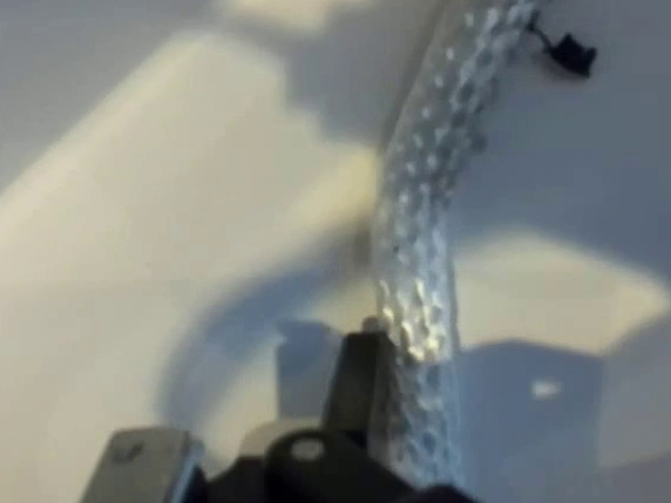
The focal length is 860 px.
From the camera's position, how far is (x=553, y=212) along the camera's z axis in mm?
160

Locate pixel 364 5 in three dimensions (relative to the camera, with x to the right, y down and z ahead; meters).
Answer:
(0.006, -0.046, 0.164)

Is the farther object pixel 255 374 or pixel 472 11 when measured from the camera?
pixel 255 374

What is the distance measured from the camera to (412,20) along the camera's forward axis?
0.530 feet

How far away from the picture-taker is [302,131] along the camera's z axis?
6.71 inches

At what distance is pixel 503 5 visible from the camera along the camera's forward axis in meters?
0.152

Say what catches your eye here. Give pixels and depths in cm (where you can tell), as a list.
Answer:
- small dark scrap (571, 56): 15.3 cm
- pale braided rope (434, 142)

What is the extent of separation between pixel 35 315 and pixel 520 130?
0.108 metres

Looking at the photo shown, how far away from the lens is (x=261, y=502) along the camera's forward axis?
11.5 centimetres

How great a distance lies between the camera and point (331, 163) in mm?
170

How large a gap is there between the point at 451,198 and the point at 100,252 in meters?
0.074

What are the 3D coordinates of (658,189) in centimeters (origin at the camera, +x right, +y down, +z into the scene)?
(6.0, -1.2, 15.4)

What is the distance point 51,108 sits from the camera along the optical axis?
0.180 m

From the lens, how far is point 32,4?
15.0 centimetres

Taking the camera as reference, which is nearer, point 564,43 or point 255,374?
point 564,43

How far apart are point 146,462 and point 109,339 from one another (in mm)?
77
